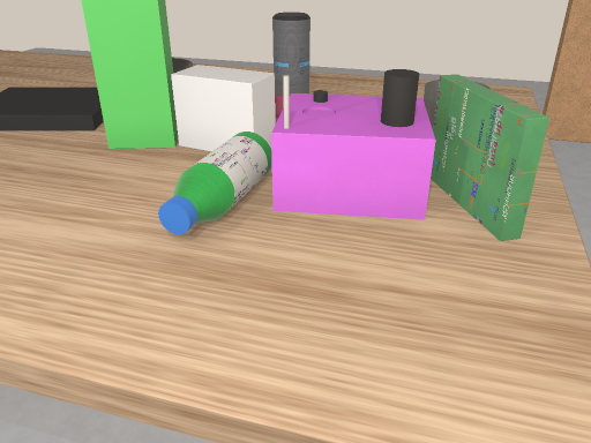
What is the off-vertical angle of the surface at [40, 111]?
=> 88°
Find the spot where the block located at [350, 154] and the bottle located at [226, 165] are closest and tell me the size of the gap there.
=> 1cm
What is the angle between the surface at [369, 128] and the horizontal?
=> 0°
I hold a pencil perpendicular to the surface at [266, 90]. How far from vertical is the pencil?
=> 90°
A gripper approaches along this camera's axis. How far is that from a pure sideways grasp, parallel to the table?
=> 29°
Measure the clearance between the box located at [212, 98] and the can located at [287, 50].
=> 12cm
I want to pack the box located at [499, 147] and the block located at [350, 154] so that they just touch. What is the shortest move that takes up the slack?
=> 1cm
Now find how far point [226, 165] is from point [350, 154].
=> 11cm
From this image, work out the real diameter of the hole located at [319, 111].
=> 3cm
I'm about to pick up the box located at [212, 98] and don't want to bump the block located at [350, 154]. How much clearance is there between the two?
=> 4cm
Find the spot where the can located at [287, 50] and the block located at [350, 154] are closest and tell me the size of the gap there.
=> 18cm
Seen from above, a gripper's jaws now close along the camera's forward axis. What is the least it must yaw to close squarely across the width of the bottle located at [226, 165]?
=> 69°
